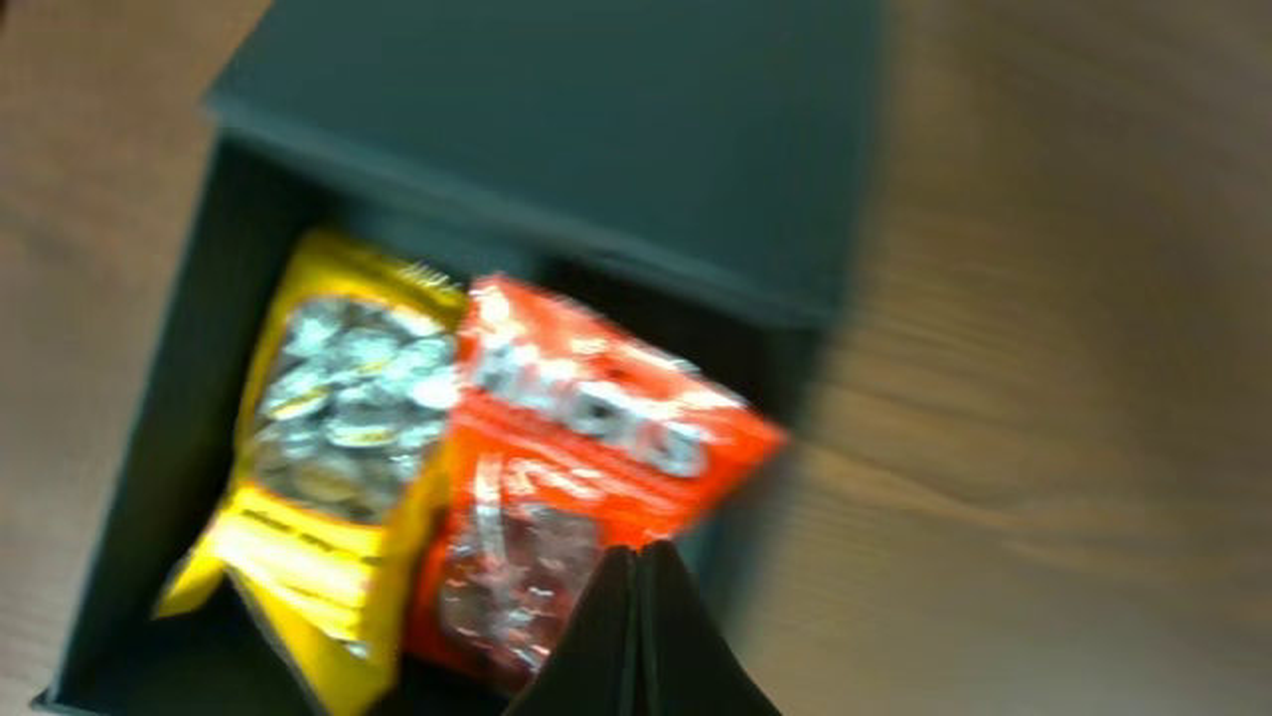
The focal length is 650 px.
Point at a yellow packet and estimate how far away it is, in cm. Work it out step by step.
Position in the image: (315, 534)
Endpoints: (276, 640), (418, 264)
Apparent size = sqrt((418 - 276)**2 + (640 - 264)**2) = 402 px
Actual size ~ 14.2 cm
Distance from the camera = focal length * actual size / apparent size = 650 * 14.2 / 402 = 23.0 cm
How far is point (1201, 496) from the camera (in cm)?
29.8
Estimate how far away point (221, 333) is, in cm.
22.0
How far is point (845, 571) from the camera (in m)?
0.288
